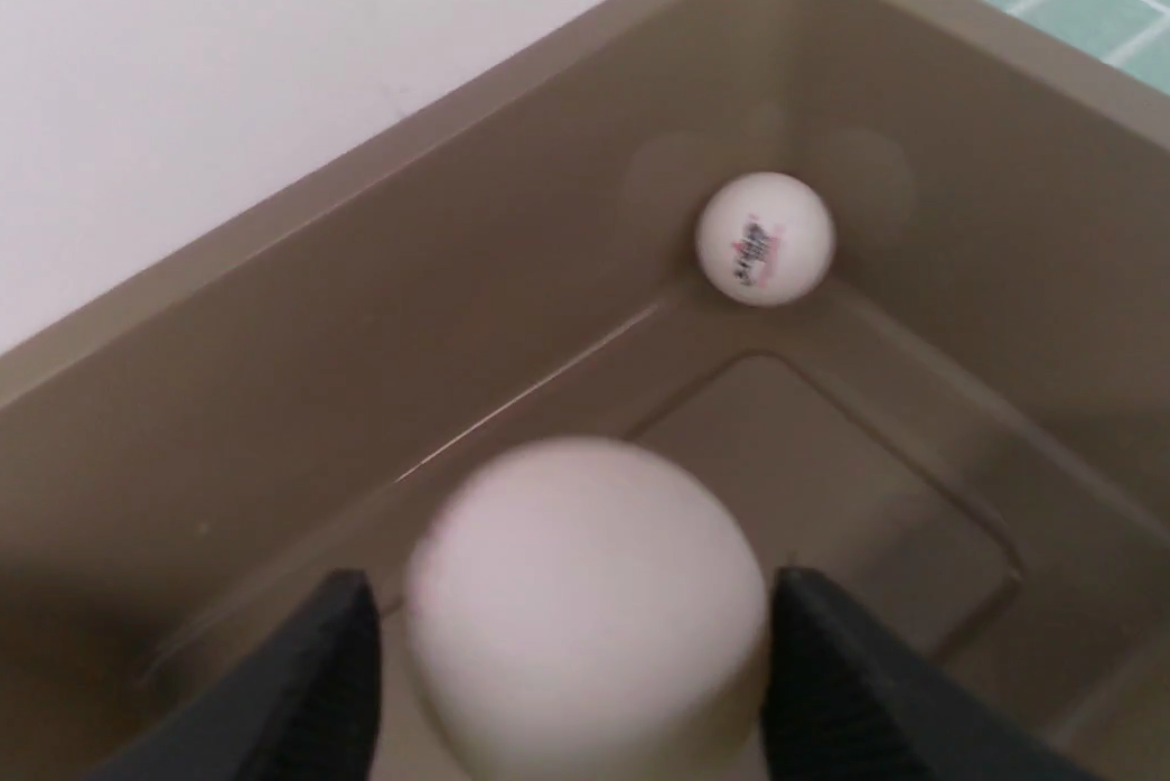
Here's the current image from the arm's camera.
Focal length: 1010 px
Question: need width of the ball at (764, 224)
Answer: Just about 0.042 meters.

Question: How far away does the ball at (764, 224) sit from the point where this was shot?
Answer: About 0.308 meters.

